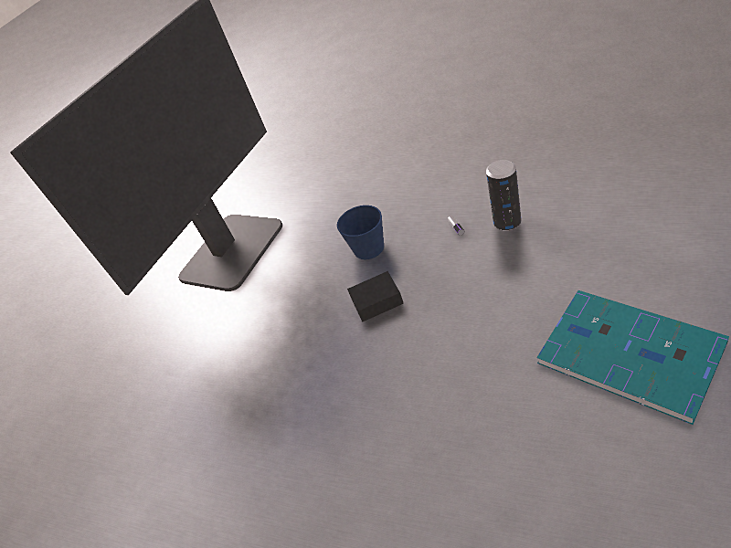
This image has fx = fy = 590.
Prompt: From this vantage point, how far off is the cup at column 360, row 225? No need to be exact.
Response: 120 cm

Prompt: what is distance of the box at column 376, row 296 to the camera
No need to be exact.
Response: 106 cm

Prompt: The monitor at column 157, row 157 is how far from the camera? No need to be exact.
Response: 109 cm

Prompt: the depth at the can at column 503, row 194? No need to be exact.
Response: 107 cm

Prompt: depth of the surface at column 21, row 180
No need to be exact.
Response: 185 cm

